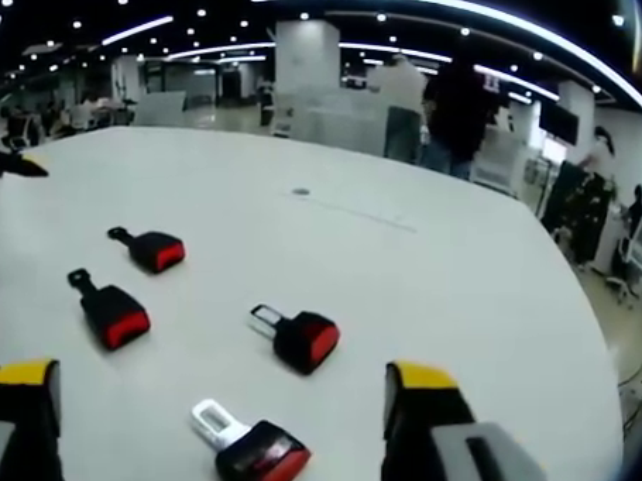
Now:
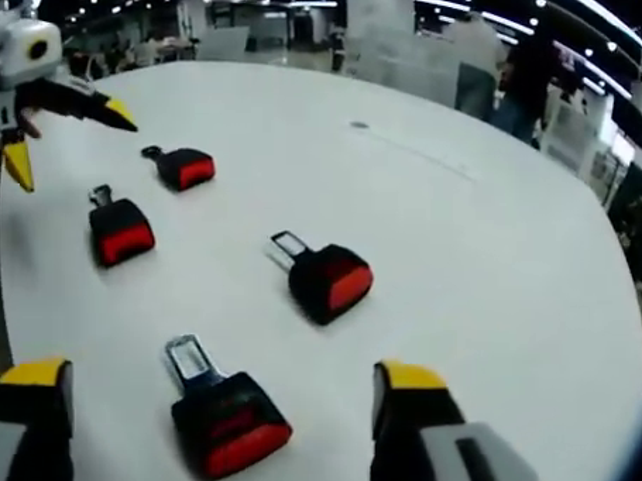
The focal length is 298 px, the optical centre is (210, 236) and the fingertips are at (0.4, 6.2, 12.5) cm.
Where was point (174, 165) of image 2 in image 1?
[147, 249]
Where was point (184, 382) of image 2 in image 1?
[214, 438]
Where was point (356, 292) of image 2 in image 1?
[329, 346]
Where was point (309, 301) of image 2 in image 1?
[293, 358]
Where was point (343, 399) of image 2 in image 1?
[338, 428]
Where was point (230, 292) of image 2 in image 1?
[226, 361]
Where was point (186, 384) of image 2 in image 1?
[217, 438]
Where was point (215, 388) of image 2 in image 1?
[246, 435]
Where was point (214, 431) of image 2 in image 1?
[255, 466]
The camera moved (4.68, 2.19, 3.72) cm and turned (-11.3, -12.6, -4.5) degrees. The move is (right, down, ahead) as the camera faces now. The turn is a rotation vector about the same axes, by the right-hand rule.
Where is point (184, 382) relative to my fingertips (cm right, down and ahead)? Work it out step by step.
Same point in image 1: (214, 438)
Lens distortion: large, but it mostly cancels out here
Corrected for the turn = (214, 438) rotated by (11.3, 12.6, 4.5) degrees = (264, 367)
Shift in x = 264 - 184 = 80 px
Pixels from centre = 264 - 210 = 54 px
Depth = (focal length * move right - pixels from centre * move ahead) / shift = (298 * 4.68 - 54 * 3.72) / 80 = (1394.64 - 200.88) / 80 = 1193.76 / 80 = 14.9 cm
Right of the camera: about -1.5 cm
Down from the camera: about 8.0 cm
From the fingertips = (right, down, depth) - fingertips = (-1.5, 8.0, 14.9) - (0.4, 6.2, 12.5) = (-1.9, 1.8, 2.4) cm
Is that point where the fingertips would close? no
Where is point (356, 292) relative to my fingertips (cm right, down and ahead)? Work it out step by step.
Same point in image 1: (329, 346)
Lens distortion: large, but it mostly cancels out here
Corrected for the turn = (329, 346) rotated by (11.3, 12.6, 4.5) degrees = (396, 303)
Shift in x = 396 - 356 = 40 px
Pixels from centre = 396 - 210 = 186 px
Depth = (focal length * move right - pixels from centre * move ahead) / shift = (298 * 4.68 - 186 * 3.72) / 40 = (1394.64 - 691.92) / 40 = 702.72 / 40 = 17.6 cm
Right of the camera: about 9.5 cm
Down from the camera: about 3.6 cm
From the fingertips = (right, down, depth) - fingertips = (9.5, 3.6, 17.6) - (0.4, 6.2, 12.5) = (9.1, -2.6, 5.1) cm
Is that point where the fingertips would close? no
